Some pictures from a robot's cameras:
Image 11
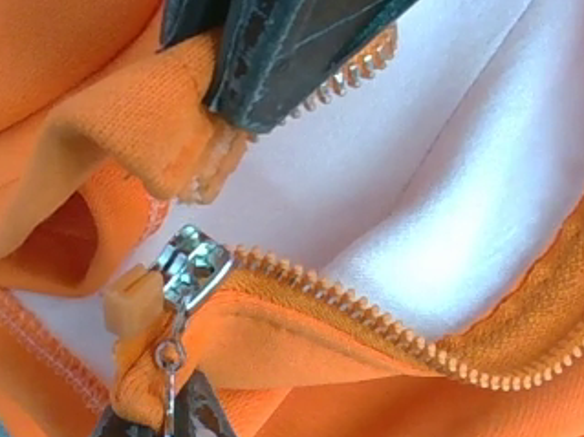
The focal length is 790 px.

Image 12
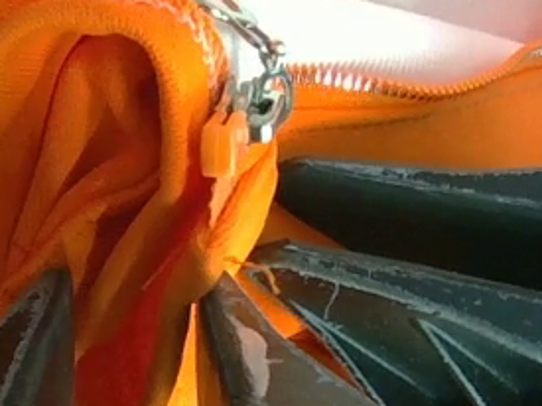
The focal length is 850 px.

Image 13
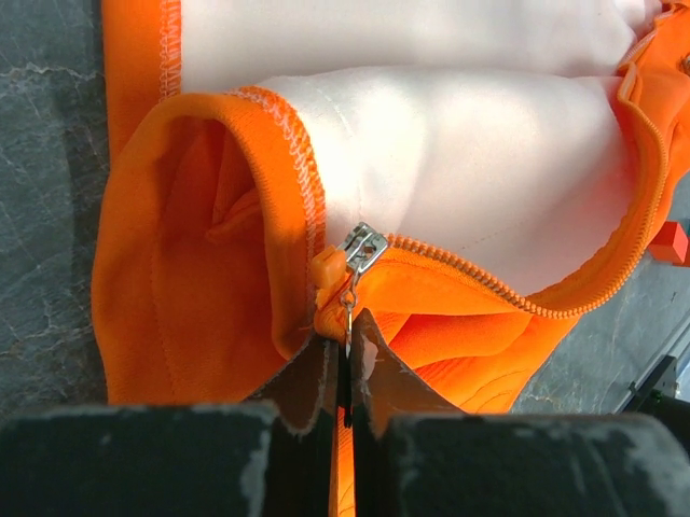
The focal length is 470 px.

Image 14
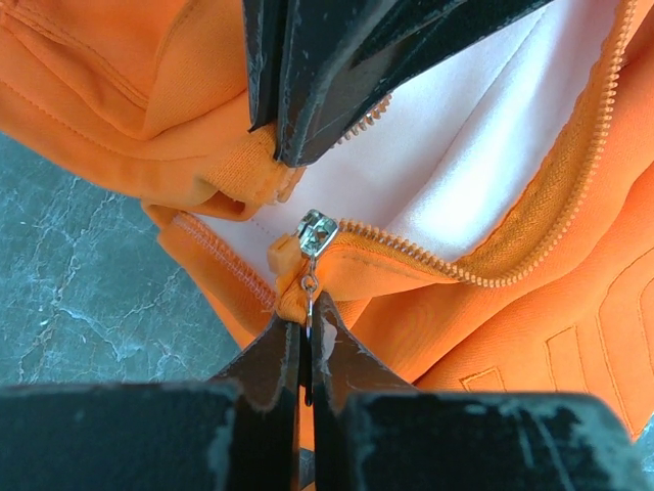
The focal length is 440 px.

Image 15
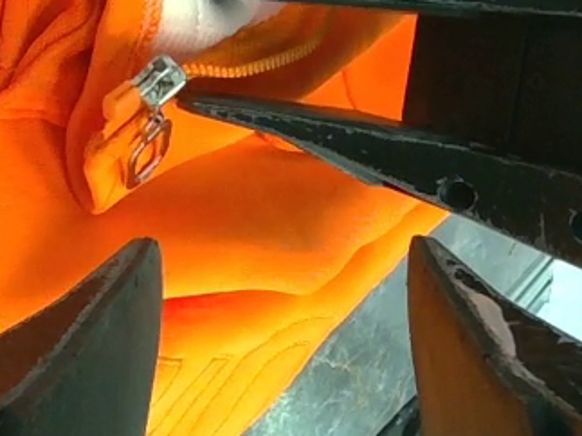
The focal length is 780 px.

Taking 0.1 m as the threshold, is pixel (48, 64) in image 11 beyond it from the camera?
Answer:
Yes.
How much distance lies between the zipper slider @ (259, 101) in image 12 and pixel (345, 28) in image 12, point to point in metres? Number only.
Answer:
0.085
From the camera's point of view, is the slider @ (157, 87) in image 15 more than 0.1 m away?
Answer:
Yes.
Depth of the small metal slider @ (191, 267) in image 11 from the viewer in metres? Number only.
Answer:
0.113
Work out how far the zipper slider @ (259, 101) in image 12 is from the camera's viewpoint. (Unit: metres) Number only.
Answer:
0.132
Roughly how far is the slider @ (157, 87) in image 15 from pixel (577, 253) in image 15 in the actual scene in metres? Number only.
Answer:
0.106
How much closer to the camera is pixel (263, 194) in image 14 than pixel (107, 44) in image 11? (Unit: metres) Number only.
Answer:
0.035
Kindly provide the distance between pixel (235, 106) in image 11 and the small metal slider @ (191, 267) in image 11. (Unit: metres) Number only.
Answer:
0.028
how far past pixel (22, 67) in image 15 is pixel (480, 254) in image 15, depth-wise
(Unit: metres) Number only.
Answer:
0.435
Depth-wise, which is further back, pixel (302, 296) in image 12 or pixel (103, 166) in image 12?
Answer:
pixel (302, 296) in image 12
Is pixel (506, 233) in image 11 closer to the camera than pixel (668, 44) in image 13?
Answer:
Yes.
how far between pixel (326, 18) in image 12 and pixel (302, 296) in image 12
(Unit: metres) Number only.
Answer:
0.068
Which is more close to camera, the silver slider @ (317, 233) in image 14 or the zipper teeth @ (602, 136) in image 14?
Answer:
silver slider
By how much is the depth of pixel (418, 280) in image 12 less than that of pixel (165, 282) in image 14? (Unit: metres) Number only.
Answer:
0.043
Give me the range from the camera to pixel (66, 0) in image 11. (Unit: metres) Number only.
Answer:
0.144
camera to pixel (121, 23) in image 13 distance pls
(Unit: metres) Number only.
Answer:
0.129
